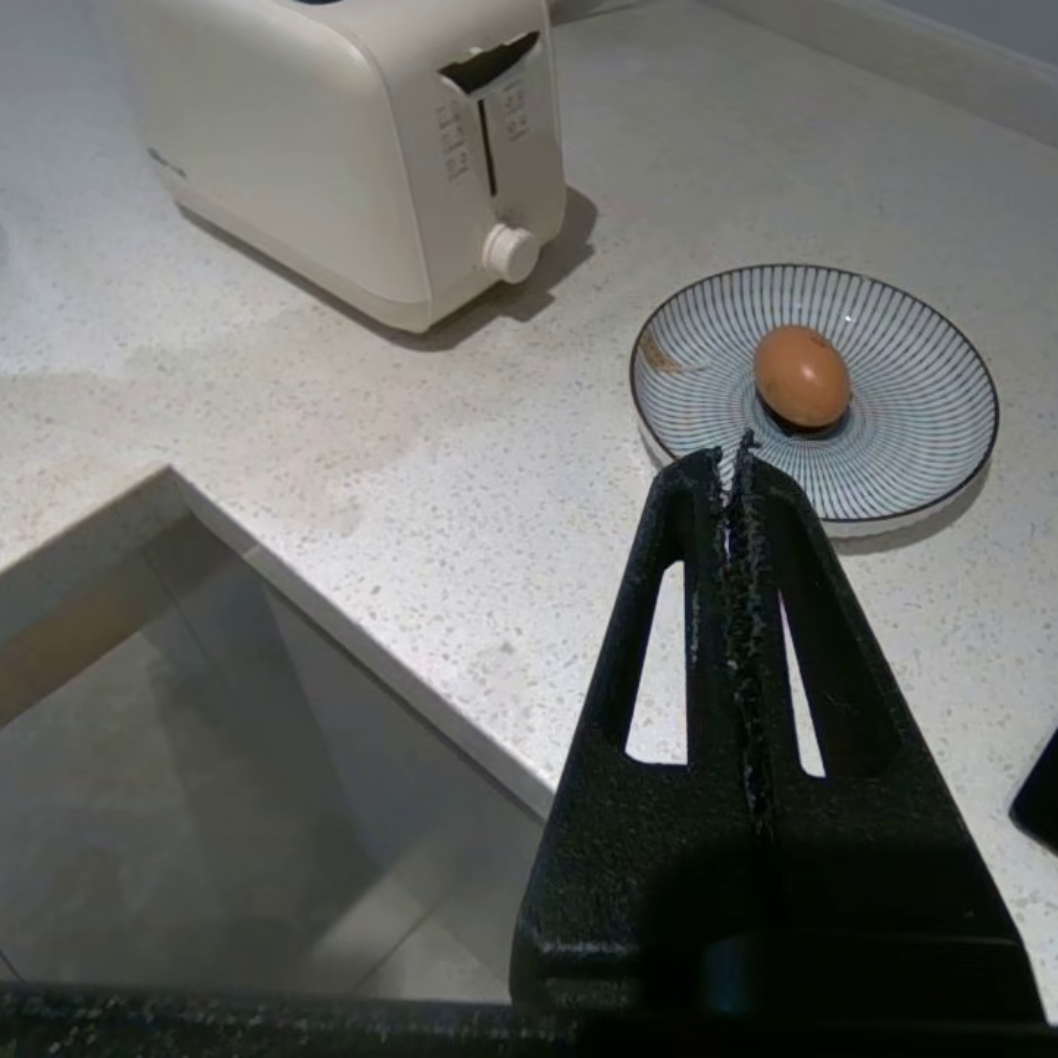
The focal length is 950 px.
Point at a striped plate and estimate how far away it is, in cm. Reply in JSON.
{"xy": [885, 472], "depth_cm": 46.7}
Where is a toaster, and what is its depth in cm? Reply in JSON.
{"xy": [350, 127], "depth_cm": 41.0}
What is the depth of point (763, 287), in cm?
52.3
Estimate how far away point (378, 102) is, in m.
0.401
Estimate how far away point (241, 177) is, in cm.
48.6
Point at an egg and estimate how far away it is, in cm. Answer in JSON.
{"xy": [800, 369], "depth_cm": 45.6}
